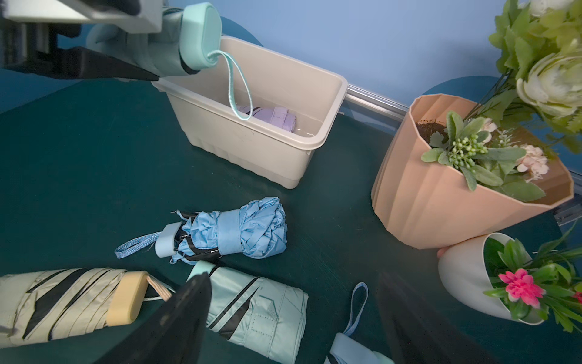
Prompt: If both were the same real size, which would look smaller in the photo: the lilac umbrella @ (274, 116) or the mint-green folded umbrella @ (195, 37)?
Response: the lilac umbrella

Prompt: With a depth crop keeping only points closer than some threshold, which of the lilac umbrella @ (274, 116) or the mint-green folded umbrella @ (195, 37) could be kept while the other is removed?
Response: the mint-green folded umbrella

Prompt: If we cropped this photo down to only its right half, would the mint-green folded umbrella @ (195, 37) still be in it?
Response: no

